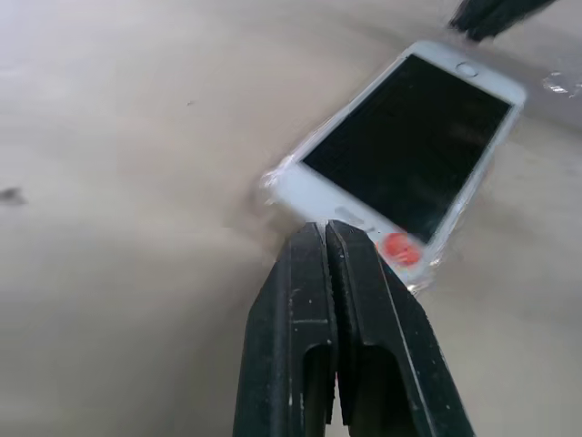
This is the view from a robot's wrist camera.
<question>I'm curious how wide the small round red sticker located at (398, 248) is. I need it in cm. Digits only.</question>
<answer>1.1</answer>
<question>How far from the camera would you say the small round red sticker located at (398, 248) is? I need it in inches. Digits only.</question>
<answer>4.4</answer>
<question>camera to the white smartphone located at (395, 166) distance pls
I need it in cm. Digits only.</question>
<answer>12.9</answer>
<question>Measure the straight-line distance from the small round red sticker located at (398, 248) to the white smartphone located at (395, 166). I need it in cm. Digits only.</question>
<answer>3.4</answer>
